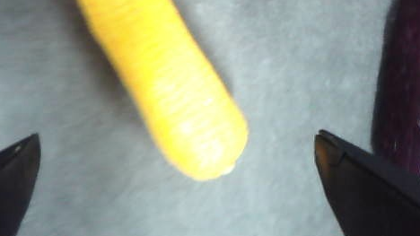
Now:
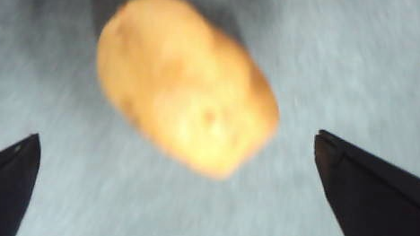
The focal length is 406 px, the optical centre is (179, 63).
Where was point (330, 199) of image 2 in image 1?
on the gripper
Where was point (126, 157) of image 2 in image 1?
out of view
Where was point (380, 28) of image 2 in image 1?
out of view
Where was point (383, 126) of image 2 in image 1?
out of view
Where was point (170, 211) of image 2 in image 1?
out of view
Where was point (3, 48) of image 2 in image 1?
out of view
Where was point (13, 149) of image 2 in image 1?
on the gripper
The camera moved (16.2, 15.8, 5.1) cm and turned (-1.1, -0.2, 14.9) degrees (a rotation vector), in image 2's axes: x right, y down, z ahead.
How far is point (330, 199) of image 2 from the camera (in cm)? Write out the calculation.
In image 1: it moves with the camera, so can't triangulate
Estimated depth ~ 12.2 cm
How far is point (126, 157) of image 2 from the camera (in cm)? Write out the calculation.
In image 1: out of view, so can't triangulate
Estimated depth ~ 21.8 cm
